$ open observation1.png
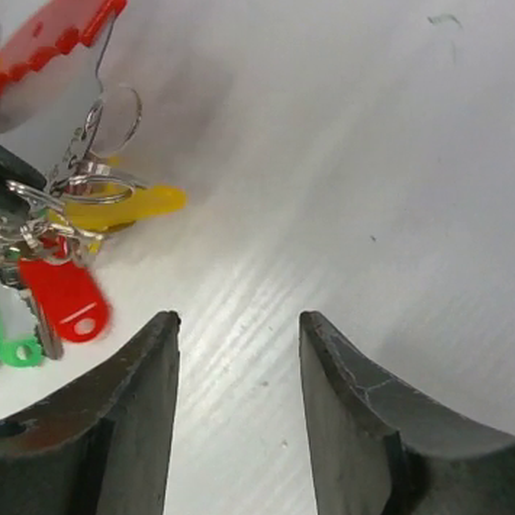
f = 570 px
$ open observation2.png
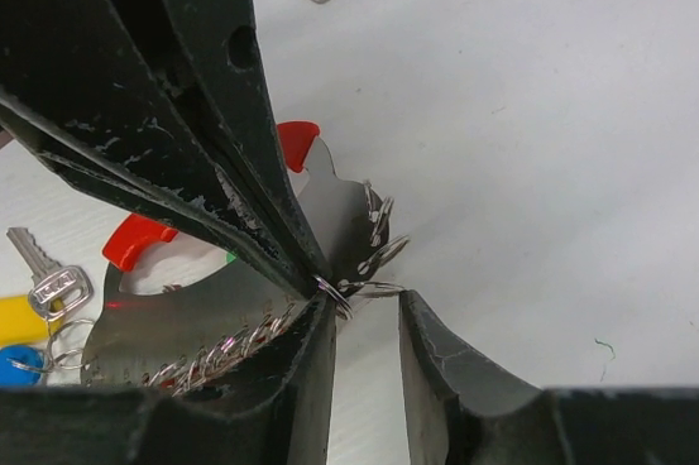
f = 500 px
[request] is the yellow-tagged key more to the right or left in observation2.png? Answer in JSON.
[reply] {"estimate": "left"}
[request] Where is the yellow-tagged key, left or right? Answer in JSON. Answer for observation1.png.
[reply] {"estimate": "left"}
